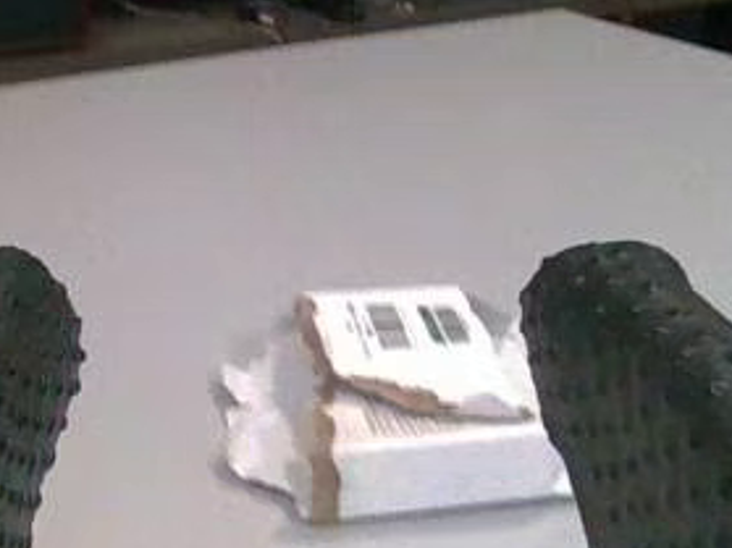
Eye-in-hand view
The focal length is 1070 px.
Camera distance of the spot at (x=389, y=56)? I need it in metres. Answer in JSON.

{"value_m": 0.838}

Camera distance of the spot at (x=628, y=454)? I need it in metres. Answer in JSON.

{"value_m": 0.087}

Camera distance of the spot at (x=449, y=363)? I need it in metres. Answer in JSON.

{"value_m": 0.349}

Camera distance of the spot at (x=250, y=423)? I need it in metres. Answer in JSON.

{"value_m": 0.352}

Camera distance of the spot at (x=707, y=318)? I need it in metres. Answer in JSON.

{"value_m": 0.084}

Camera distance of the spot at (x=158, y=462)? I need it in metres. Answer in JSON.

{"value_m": 0.334}

